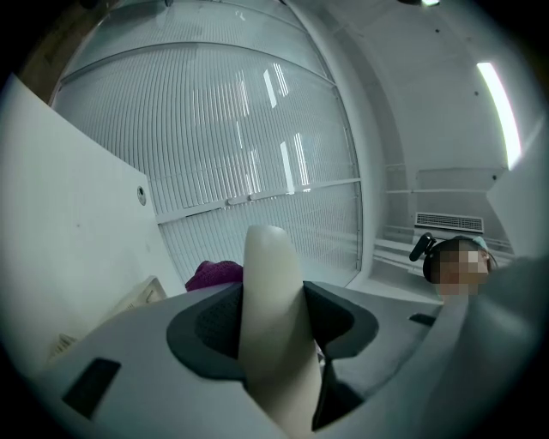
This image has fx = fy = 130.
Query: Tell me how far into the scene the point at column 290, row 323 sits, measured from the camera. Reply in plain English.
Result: Around 7.4 cm.
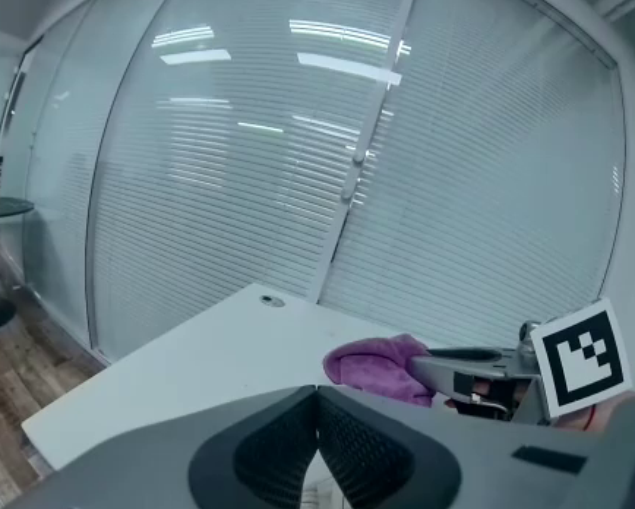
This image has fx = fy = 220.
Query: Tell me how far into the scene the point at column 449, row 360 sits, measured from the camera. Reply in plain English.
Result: Around 18.3 cm.
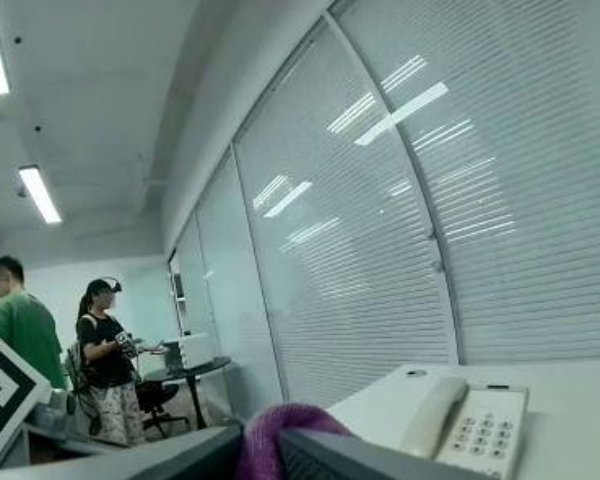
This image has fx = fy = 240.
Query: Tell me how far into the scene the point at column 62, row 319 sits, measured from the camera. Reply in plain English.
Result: Around 282.7 cm.
